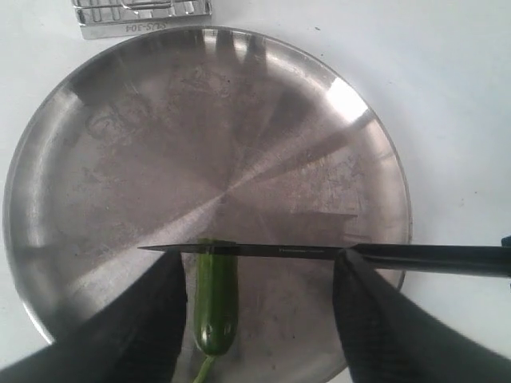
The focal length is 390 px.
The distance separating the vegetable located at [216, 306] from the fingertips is 12 cm.
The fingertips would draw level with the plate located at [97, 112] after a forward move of 18 cm.
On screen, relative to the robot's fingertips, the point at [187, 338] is lower.
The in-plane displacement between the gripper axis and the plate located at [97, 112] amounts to 11 cm left and 1 cm up.
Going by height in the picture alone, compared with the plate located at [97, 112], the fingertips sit lower.
